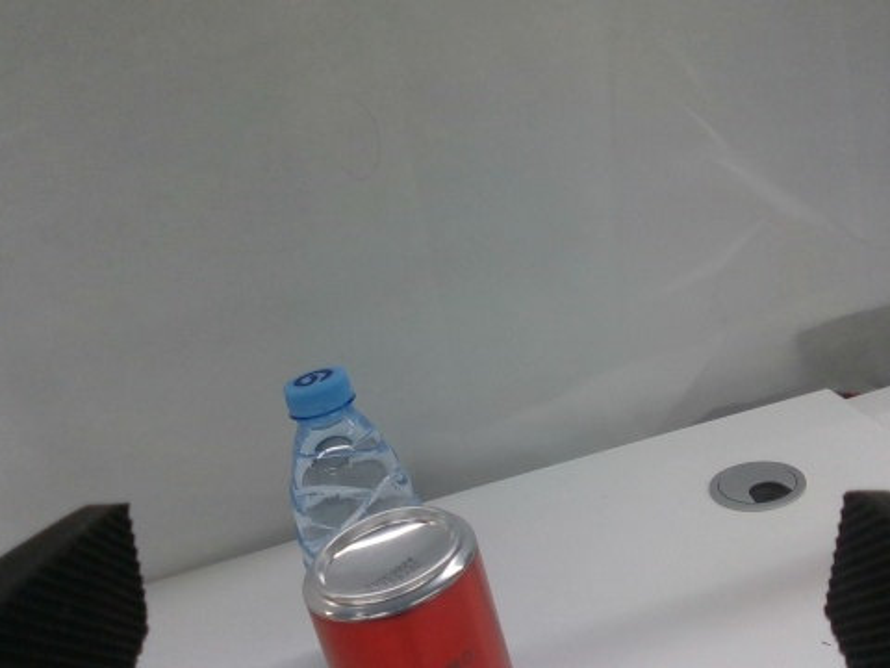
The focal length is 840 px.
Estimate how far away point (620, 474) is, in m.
0.572
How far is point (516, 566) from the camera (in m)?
0.497
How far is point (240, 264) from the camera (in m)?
0.556
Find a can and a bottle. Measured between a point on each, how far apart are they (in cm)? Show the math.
Can: pixel (395, 583), depth ≈ 29.0 cm
Bottle: pixel (351, 481), depth ≈ 40.4 cm
Gap across the image ≈ 3.4 cm
Depth gap = 40.4 − 29.0 = 11.4 cm
Total distance = √(gap across the image² + depth gap²) = √(3.4² + 11.4²) = 11.9 cm
